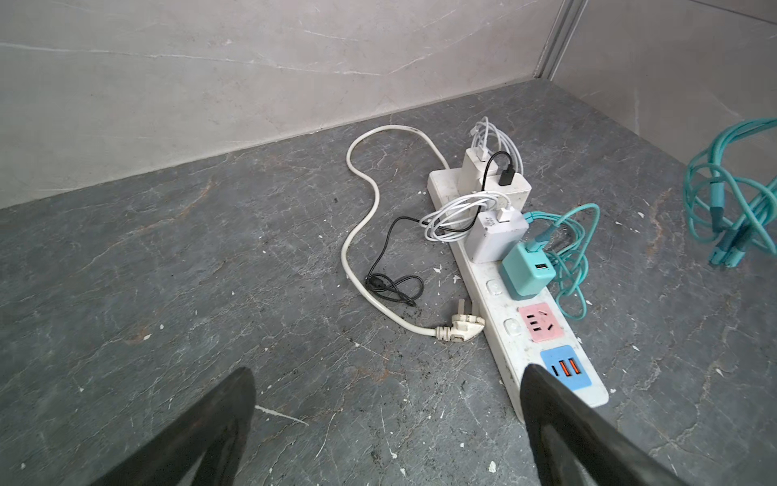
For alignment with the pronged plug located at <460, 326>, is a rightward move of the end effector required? yes
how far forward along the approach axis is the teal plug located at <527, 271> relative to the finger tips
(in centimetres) 15.7
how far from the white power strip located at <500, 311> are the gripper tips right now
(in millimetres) 224
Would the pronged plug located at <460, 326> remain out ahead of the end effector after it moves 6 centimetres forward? yes
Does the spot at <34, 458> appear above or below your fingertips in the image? below
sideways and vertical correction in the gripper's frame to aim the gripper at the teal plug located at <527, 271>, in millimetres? 136 to the right, 64 down
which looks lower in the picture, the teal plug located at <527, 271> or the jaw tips the jaw tips
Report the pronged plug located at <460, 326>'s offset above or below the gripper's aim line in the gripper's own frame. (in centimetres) 12.0 down
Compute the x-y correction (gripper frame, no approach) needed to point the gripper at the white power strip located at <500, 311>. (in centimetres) 11.7 to the right, 11.0 down
